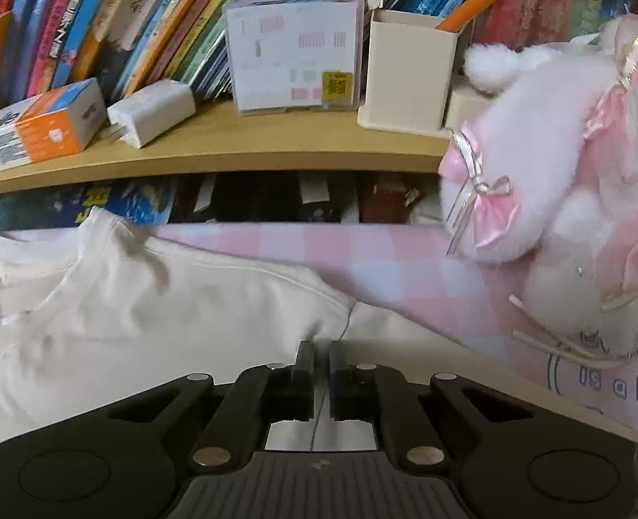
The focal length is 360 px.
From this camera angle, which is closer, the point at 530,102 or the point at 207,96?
the point at 530,102

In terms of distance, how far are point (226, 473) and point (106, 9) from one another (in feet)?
0.928

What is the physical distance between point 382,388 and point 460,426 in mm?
23

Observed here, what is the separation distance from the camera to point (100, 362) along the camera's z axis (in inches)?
5.46

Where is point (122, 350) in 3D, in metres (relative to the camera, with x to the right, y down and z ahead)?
(-0.089, 0.041, 0.143)

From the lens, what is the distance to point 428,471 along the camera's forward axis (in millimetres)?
52

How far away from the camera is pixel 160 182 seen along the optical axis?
0.322 metres

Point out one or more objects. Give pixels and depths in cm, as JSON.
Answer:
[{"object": "fluffy white-and-pink plush bunny", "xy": [597, 193], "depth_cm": 12.5}]

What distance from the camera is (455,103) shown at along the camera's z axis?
0.194 m

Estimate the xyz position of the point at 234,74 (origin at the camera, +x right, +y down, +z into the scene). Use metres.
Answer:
(-0.054, -0.118, 0.208)

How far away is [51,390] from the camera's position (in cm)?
12.7

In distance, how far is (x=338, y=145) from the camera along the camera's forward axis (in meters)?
0.207

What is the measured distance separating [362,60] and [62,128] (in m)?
0.212

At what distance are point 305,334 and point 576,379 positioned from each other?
143 millimetres

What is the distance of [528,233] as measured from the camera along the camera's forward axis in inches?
5.74

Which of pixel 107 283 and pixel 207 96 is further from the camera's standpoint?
pixel 207 96

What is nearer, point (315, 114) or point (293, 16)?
point (293, 16)

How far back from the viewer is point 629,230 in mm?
118
